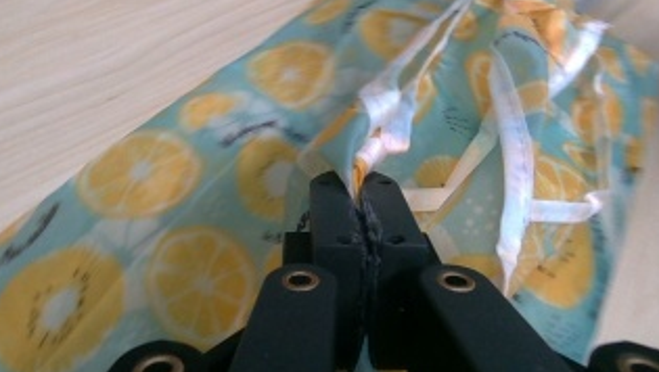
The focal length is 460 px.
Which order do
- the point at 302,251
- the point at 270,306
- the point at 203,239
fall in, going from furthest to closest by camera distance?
1. the point at 203,239
2. the point at 302,251
3. the point at 270,306

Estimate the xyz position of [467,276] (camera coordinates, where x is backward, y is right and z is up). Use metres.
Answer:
(-0.076, 0.023, -0.015)

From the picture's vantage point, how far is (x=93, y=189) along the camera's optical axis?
0.633 ft

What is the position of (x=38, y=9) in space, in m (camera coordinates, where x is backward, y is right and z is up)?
(-0.262, -0.175, 0.106)

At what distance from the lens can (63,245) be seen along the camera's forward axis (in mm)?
176

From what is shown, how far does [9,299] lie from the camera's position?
16.0 cm

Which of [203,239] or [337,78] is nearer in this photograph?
[203,239]

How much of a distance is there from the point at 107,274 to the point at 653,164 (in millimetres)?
357

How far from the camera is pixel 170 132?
21.8cm

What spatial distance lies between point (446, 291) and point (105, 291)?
0.144 meters

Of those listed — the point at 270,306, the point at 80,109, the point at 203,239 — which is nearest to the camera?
the point at 270,306

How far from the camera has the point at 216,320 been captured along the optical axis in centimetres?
17.5

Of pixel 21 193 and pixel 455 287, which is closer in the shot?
pixel 455 287

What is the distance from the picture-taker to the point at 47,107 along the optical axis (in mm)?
229

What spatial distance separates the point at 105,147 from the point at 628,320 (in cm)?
29.2

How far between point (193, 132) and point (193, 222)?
0.051 meters

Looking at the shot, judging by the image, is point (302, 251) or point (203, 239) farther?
point (203, 239)

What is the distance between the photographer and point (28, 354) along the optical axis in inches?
6.05

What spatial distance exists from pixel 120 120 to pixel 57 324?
11.6cm

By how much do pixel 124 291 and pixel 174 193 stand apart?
0.048m

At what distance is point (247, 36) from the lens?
0.294m

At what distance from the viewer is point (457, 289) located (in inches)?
2.87

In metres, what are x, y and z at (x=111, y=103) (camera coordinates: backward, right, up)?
(-0.241, -0.118, 0.045)
